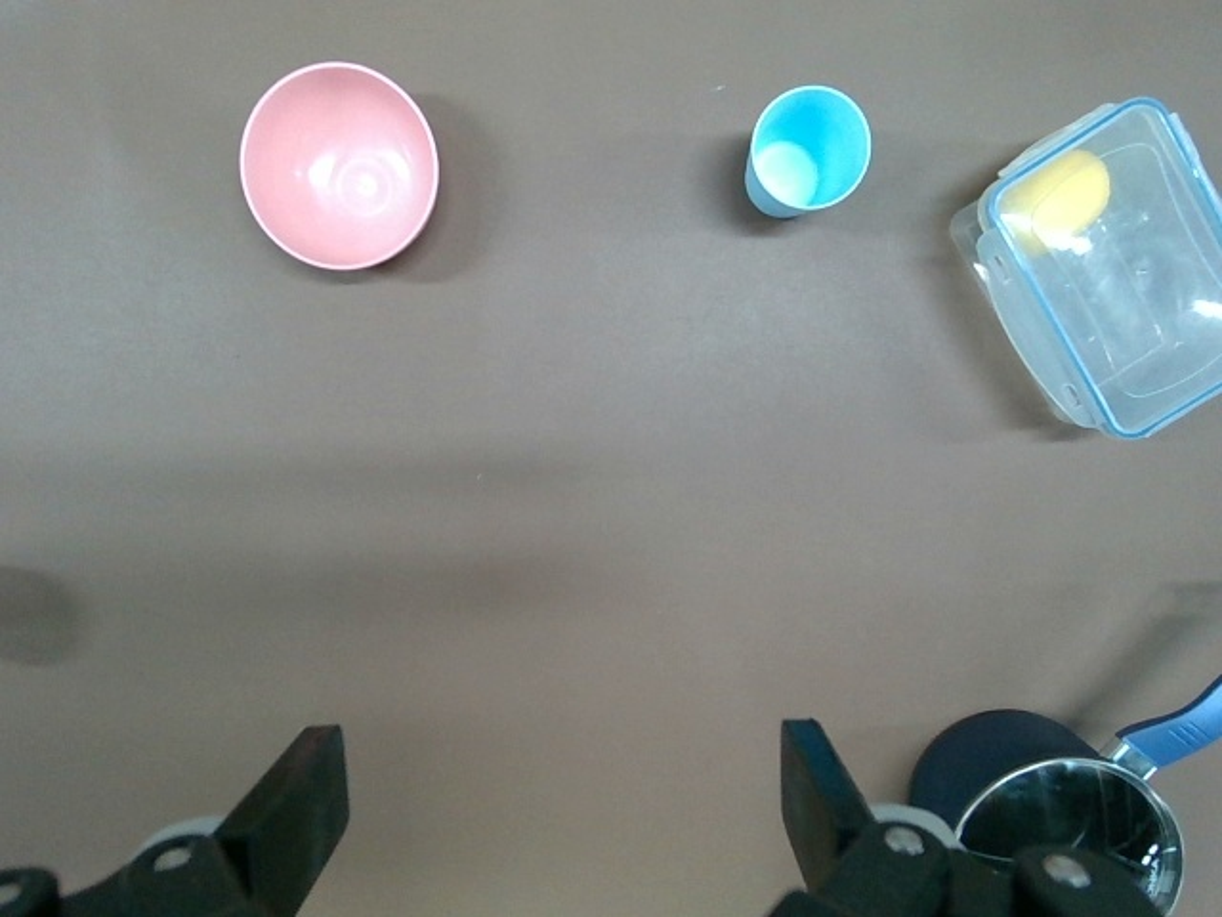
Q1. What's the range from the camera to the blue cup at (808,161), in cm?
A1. 53.2 cm

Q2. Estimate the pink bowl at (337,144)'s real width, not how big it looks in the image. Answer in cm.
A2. 13.1 cm

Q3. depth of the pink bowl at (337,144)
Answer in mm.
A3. 521 mm

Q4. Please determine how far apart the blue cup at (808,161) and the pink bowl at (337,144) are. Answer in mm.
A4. 337 mm

